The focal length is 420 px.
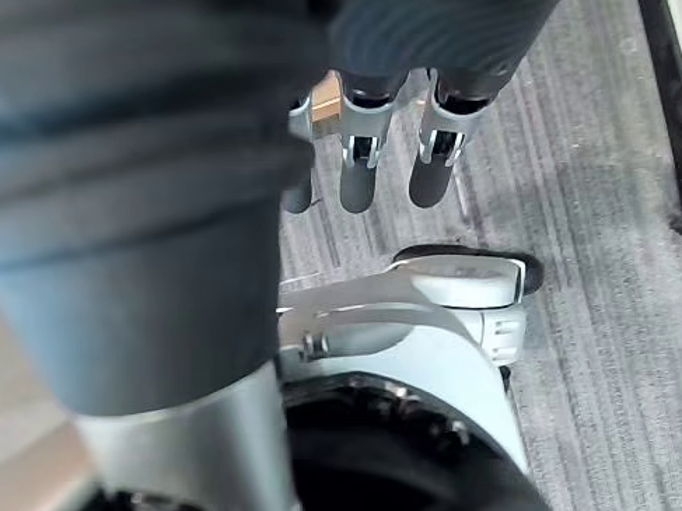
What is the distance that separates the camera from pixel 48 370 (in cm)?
5.4

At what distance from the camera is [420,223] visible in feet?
2.00

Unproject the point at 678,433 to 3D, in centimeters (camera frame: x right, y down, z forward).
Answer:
(44.7, 23.7, 57.3)

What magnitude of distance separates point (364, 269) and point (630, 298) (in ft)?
1.13

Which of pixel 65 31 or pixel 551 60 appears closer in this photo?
pixel 65 31

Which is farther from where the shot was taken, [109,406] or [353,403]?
[353,403]

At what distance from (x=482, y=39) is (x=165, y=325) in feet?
0.24

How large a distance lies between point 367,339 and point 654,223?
23.88 inches

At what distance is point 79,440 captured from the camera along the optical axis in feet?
0.21

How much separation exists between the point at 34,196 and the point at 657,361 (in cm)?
70.7

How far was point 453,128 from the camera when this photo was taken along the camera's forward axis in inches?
5.56

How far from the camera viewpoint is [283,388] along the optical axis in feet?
0.31

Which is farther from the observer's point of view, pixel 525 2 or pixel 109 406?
pixel 525 2

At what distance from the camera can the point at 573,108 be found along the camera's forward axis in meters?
0.58

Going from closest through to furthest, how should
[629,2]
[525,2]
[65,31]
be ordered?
[65,31], [525,2], [629,2]

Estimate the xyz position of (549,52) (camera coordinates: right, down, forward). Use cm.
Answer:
(26.2, -25.4, 58.3)

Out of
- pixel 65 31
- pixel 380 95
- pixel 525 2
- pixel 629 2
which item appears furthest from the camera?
pixel 629 2

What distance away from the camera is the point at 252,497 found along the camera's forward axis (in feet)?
0.19

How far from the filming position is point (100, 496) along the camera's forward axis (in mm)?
59

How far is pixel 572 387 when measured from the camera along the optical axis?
0.58 meters

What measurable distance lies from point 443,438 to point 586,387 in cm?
59.6

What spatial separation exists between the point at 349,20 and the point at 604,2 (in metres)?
0.65

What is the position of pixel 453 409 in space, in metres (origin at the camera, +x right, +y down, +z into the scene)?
(0.026, 0.037, 0.099)
